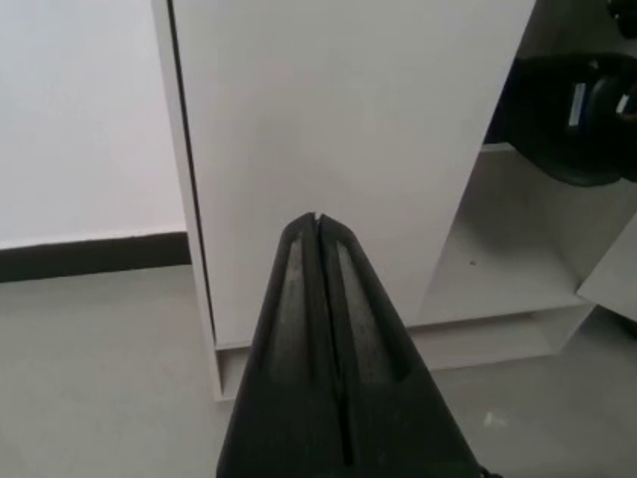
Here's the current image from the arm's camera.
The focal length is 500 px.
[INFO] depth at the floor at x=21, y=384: 54.1 cm
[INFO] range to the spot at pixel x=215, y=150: 31.5 cm
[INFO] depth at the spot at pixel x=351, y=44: 29.0 cm
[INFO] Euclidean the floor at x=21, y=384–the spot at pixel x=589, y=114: 62.4 cm
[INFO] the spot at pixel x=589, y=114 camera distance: 35.8 cm
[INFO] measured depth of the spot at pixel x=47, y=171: 54.5 cm
